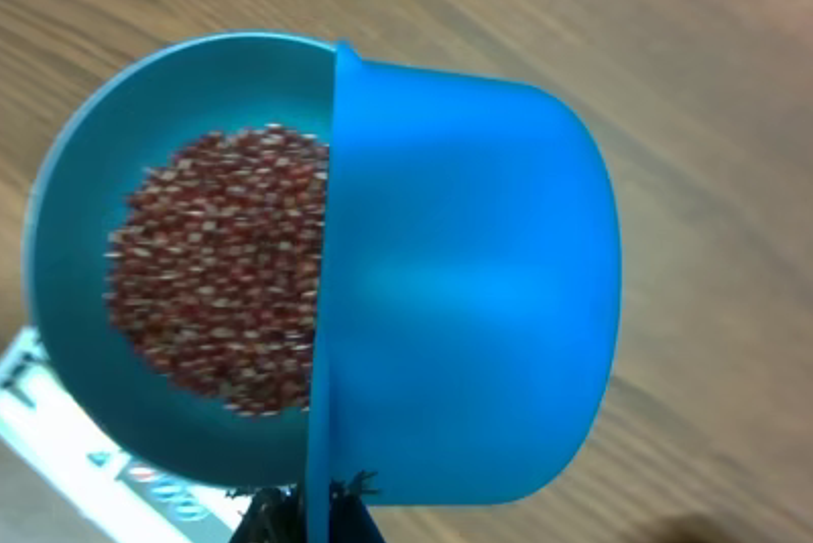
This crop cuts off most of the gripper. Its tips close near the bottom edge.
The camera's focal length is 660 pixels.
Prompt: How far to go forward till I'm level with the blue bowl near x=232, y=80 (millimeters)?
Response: 206 millimeters

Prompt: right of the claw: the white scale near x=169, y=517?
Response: No

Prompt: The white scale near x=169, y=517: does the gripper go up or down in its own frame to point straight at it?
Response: Down

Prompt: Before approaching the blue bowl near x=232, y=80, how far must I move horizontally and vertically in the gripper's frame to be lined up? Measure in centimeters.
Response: 4 centimeters to the left and 3 centimeters up

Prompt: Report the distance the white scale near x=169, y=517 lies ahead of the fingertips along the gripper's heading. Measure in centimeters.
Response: 17 centimeters

